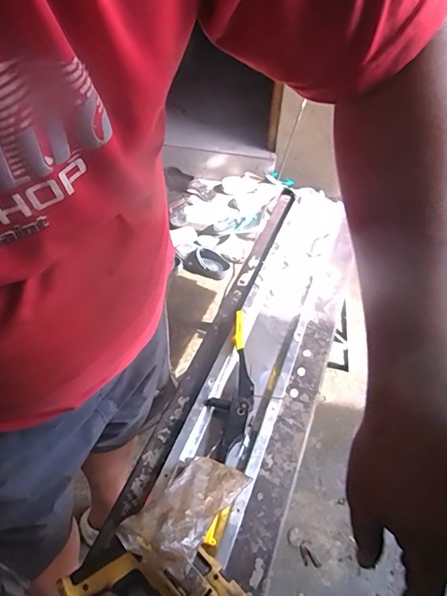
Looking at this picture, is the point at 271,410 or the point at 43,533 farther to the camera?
the point at 271,410

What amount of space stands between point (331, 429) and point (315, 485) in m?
0.185

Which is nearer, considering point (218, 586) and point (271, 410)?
point (218, 586)

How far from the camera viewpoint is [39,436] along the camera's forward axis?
1.673ft

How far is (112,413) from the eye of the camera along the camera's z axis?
63.7 centimetres

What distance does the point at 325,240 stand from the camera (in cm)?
117.6

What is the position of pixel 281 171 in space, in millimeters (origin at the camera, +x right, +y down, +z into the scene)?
(267, -580, 1926)

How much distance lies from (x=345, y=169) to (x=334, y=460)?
1.142m

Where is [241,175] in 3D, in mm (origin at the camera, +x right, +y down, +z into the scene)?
(84, -571, 1965)

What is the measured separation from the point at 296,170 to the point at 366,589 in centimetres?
160.9

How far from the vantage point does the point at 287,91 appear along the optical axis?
1.711 metres

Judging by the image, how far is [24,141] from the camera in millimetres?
194

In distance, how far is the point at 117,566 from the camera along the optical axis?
1.947ft

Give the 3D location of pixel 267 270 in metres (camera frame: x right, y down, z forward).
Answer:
(0.113, -0.070, 1.074)

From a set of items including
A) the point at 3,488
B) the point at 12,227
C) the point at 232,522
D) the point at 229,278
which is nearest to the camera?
the point at 12,227

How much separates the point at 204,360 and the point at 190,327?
0.727m

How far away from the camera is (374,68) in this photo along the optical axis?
9.63 inches

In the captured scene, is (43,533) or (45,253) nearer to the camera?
(45,253)

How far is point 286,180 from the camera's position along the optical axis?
1.966 metres

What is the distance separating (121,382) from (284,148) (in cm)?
155.1

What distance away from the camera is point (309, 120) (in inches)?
72.13

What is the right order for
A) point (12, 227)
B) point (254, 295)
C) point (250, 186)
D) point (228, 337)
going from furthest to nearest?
point (250, 186) > point (254, 295) > point (228, 337) > point (12, 227)

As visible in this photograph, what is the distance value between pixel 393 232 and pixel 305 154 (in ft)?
5.702
